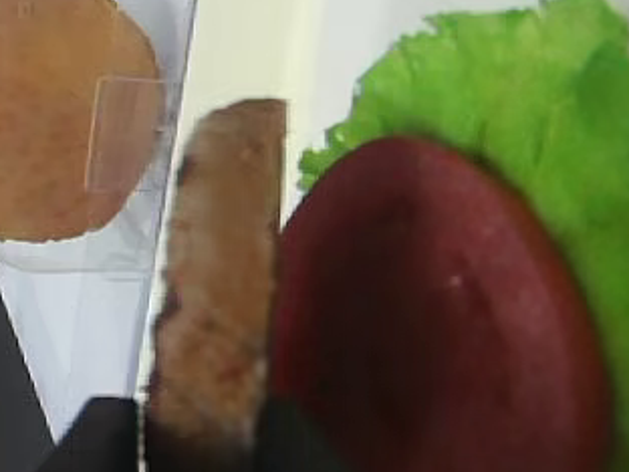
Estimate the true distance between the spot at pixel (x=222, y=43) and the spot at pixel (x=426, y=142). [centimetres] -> Approx. 10.9cm
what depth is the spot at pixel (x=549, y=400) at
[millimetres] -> Approx. 133mm
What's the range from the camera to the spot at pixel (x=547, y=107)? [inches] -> Approx. 5.5in
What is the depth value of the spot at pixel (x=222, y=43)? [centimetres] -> Approx. 25.1cm
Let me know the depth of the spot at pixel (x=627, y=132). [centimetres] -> Approx. 12.8cm
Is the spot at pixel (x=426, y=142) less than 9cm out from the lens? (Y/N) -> N
